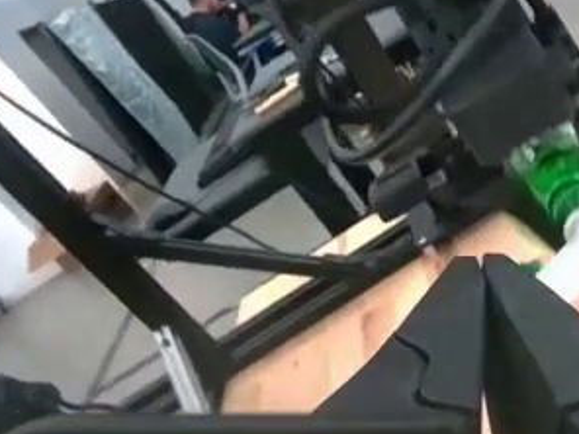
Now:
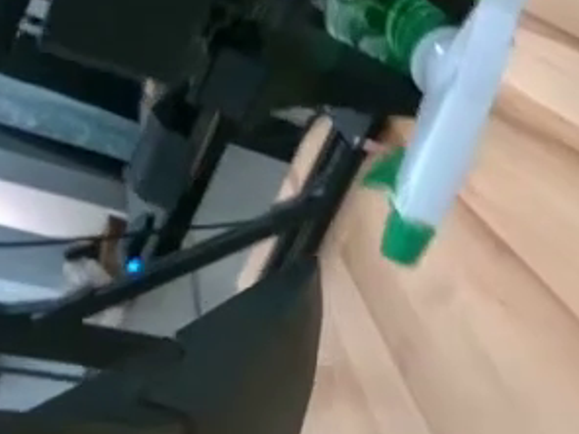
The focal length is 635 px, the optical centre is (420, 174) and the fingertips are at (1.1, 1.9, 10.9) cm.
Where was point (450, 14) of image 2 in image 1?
out of view
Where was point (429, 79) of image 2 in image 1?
[575, 235]
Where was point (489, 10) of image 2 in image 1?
out of view
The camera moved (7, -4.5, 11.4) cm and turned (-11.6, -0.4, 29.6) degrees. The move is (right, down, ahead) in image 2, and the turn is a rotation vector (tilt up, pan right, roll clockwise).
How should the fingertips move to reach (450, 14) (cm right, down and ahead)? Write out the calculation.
Match in image 1: out of view, so can't triangulate
Estimated depth ≈ 21.4 cm
Right of the camera = (x - centre x) · depth / focal length = (450 - 420) · 21.4 / 635 = 1.0 cm
Down from the camera = (y - centre y) · depth / focal length = (14 - 174) · 21.4 / 635 = -5.4 cm
From the fingertips = (right, down, depth) - fingertips = (1.0, -5.4, 21.4) - (1.1, 1.9, 10.9) = (-0.1, -7.3, 10.5) cm
Would the fingertips close on that exact spot? no
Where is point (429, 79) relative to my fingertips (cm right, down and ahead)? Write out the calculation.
Match in image 1: (575, 235)
Lens distortion: small
Corrected for the turn = (575, 235) rotated by (11.6, 0.4, -29.6) degrees = (559, 24)
Disparity in x = 559 - 429 = 130 px
Pixels from centre = 559 - 420 = 139 px
Depth = (focal length · move right - pixels from centre · move ahead) / disparity = (635 · 7 - 139 · 11.4) / 130 = (4445 - 1584.6) / 130 = 2860.4 / 130 = 22.0 cm
Right of the camera = (x - centre x) · depth / focal length = (429 - 420) · 22.0 / 635 = 0.3 cm
Down from the camera = (y - centre y) · depth / focal length = (79 - 174) · 22.0 / 635 = -3.3 cm
From the fingertips = (right, down, depth) - fingertips = (0.3, -3.3, 22.0) - (1.1, 1.9, 10.9) = (-0.8, -5.2, 11.1) cm
Would the fingertips close on that exact spot? no
